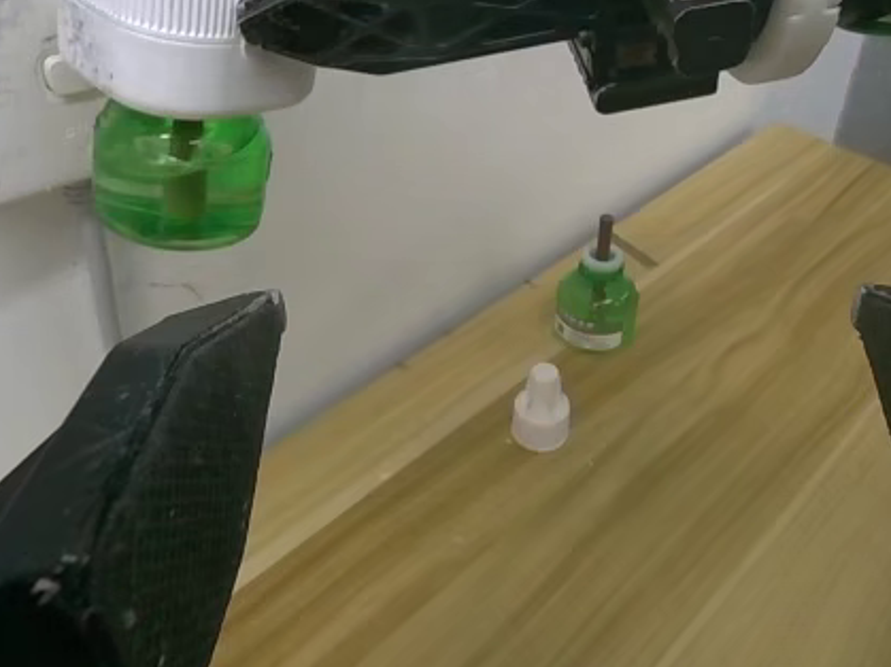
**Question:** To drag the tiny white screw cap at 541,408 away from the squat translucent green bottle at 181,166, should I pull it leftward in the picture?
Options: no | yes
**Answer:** no

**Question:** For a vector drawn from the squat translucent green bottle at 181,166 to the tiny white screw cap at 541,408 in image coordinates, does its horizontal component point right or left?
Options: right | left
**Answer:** right

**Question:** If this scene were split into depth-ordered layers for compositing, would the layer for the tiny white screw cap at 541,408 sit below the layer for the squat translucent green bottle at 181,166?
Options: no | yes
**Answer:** yes

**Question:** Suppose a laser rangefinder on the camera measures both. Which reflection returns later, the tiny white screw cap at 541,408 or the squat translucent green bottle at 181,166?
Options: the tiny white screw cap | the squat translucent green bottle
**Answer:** the tiny white screw cap

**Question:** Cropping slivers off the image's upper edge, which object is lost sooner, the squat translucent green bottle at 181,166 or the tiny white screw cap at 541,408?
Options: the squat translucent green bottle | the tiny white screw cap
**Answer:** the squat translucent green bottle

